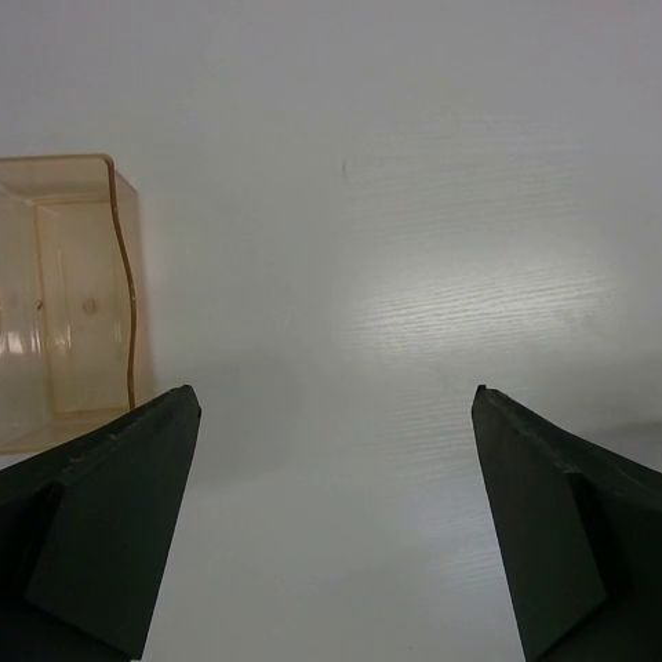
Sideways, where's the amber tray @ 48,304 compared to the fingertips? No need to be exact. 19 cm left
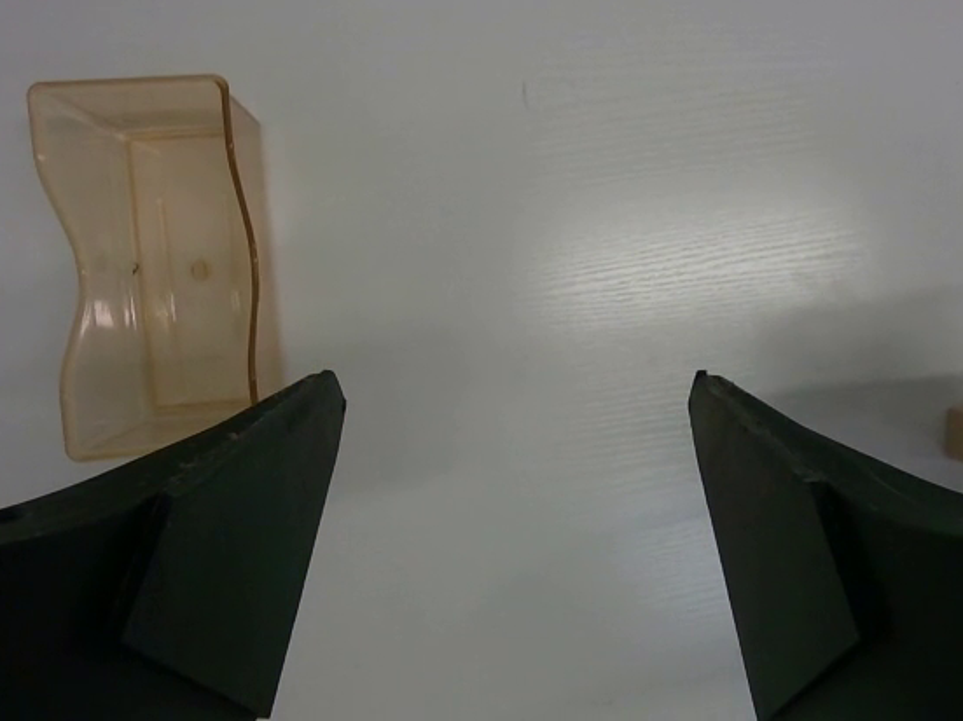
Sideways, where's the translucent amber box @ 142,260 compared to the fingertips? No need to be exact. 19 cm left
